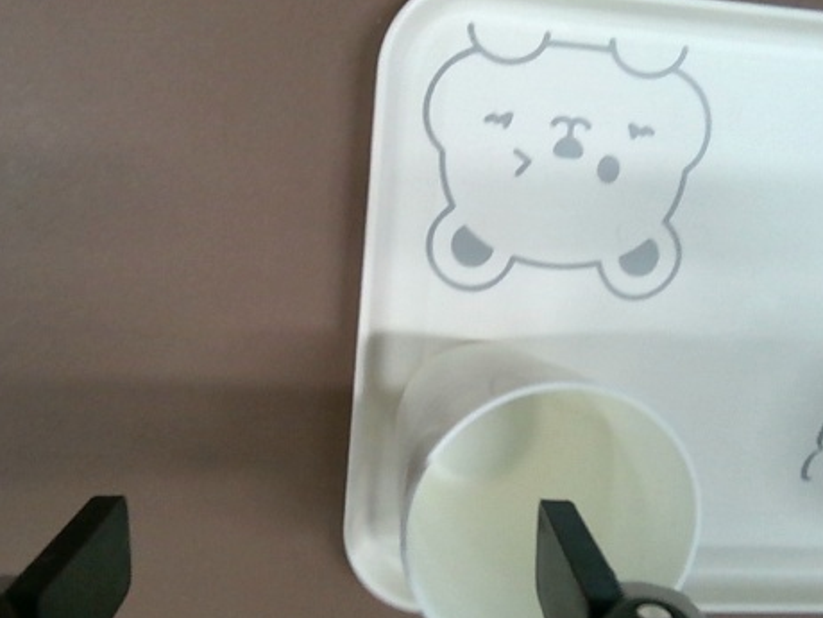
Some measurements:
Q: Please tell me how far I should go up or down in the tool frame to center on the tray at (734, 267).
A: Up by 0.057 metres.
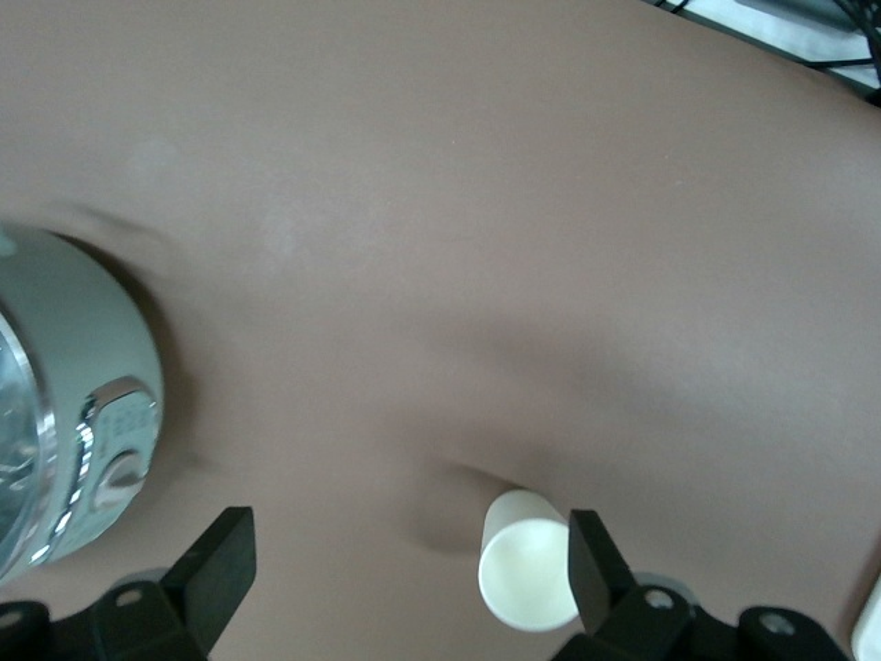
Q: Please tell me how far I should go up or down in the tool frame to center on the cup.
A: Down by 0.100 metres.
